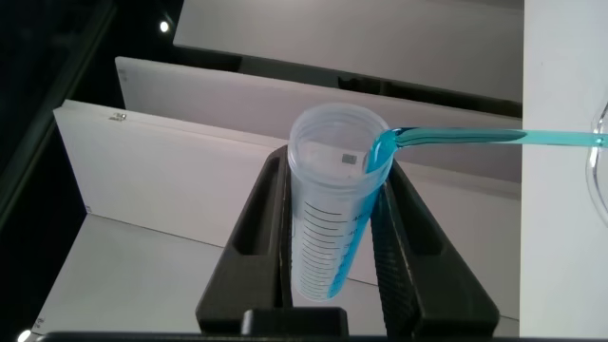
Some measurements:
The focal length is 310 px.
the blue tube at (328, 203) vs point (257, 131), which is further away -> point (257, 131)
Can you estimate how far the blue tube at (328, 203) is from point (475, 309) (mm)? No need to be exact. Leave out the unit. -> 49
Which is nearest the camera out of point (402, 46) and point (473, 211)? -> point (473, 211)
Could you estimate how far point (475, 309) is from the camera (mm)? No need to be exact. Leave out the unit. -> 66
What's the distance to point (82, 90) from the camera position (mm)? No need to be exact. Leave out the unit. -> 2437
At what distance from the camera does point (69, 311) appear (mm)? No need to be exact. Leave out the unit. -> 1049
